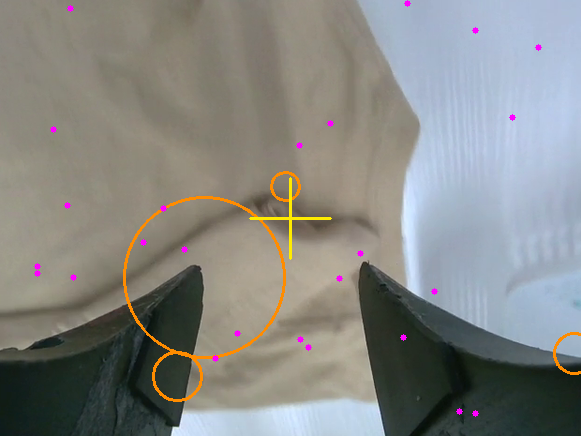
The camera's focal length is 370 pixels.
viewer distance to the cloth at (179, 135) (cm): 21
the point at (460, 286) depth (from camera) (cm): 25
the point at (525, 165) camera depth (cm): 22
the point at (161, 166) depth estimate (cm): 21
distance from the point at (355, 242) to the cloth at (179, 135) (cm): 13
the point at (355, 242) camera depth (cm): 24
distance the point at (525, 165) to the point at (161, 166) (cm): 22
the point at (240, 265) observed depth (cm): 24
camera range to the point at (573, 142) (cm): 22
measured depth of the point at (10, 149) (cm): 20
